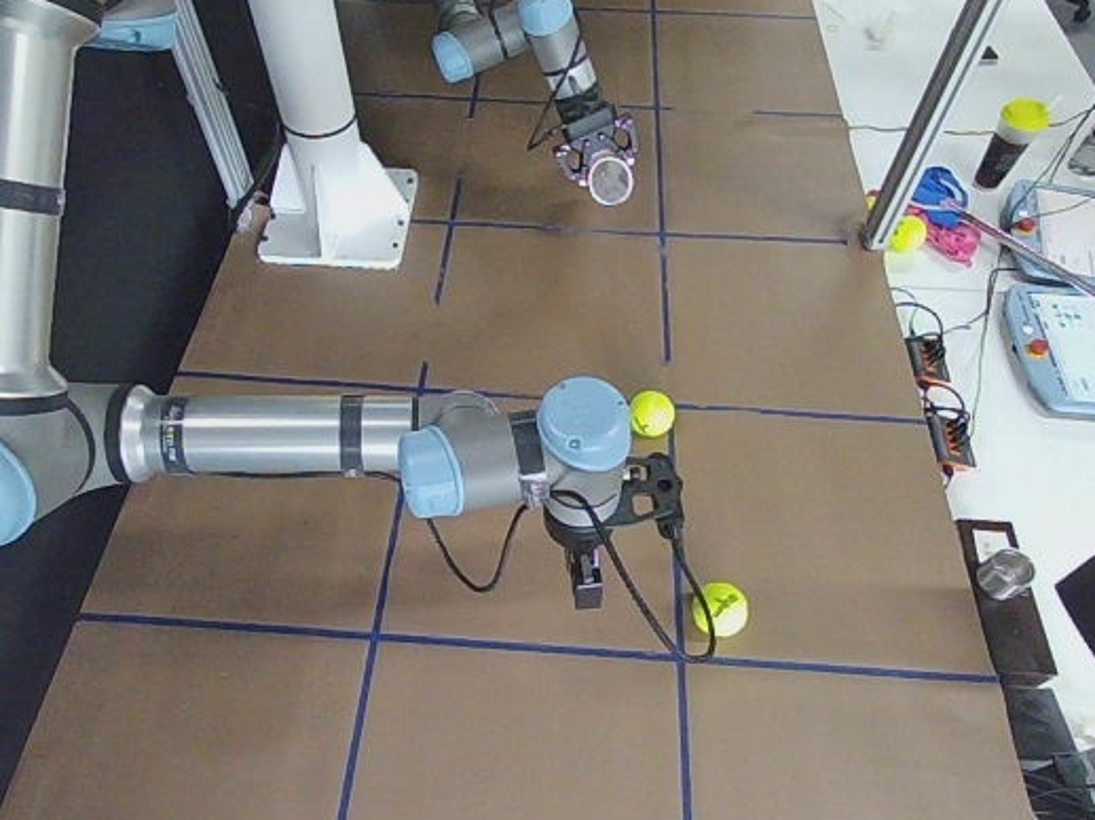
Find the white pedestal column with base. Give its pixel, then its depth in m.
(332, 203), 1.372 m
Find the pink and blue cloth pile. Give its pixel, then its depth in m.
(941, 197), 1.641 m
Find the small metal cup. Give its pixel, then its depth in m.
(1003, 575), 1.076 m
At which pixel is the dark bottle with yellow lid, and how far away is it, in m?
(1019, 119), 1.562 m
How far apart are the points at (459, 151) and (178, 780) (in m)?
1.22
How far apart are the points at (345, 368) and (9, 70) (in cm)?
75.6
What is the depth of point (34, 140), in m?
0.56
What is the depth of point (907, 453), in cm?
118.2
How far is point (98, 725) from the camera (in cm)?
95.8
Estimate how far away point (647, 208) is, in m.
1.51
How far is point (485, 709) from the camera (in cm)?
96.8
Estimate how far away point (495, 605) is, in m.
1.05
